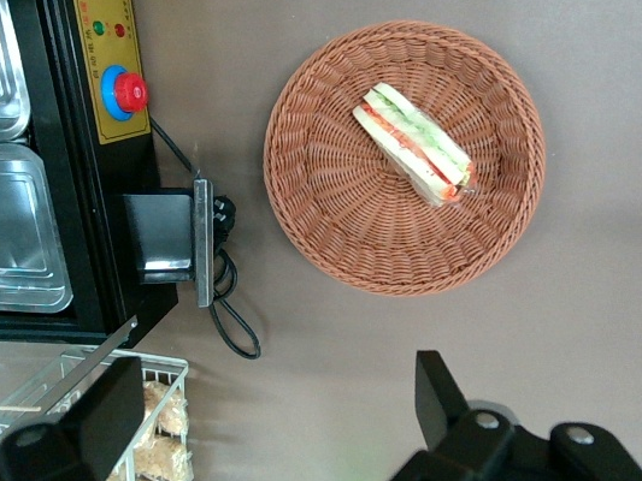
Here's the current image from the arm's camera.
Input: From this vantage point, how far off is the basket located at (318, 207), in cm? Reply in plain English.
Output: Measured from the camera, the basket located at (318, 207) is 55.7 cm away.
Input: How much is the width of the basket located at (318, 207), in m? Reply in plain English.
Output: Width-wise, the basket located at (318, 207) comes in at 0.292 m.
